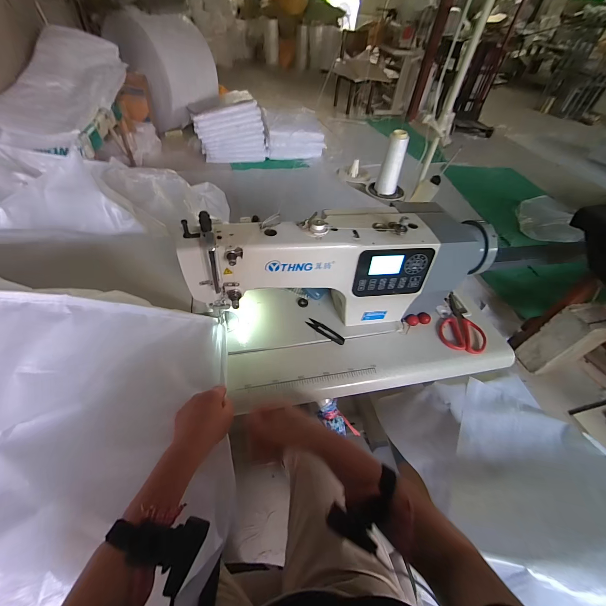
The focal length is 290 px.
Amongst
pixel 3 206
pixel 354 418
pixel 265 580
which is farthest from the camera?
pixel 354 418

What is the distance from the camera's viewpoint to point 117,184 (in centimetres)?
132.0

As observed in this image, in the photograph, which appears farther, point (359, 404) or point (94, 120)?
point (94, 120)

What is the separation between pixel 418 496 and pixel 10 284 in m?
0.775

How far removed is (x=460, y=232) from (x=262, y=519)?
3.706ft

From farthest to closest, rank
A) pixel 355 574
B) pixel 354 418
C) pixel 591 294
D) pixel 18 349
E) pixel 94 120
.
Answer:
1. pixel 94 120
2. pixel 591 294
3. pixel 354 418
4. pixel 355 574
5. pixel 18 349

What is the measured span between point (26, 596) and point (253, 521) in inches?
31.27

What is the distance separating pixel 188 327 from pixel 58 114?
229.1 centimetres

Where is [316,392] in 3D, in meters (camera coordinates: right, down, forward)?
(0.027, 0.176, 0.568)

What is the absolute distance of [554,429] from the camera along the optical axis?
2.443ft

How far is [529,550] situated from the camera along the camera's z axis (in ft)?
1.733

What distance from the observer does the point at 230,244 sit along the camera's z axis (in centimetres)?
46.6

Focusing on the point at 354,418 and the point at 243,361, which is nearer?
the point at 243,361

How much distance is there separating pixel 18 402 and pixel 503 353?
0.867m

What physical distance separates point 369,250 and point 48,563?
64.8 cm

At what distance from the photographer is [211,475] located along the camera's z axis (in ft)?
1.416

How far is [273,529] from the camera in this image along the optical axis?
3.375 ft

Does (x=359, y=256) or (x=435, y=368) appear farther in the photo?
(x=435, y=368)

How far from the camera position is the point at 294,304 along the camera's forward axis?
0.695 meters

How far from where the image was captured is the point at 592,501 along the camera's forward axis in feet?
1.871

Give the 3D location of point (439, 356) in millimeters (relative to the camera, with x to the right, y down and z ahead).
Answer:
(305, 119, 644)

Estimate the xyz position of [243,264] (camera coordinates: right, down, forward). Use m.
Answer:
(-0.100, -0.064, 0.485)

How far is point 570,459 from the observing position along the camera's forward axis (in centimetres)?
65.8
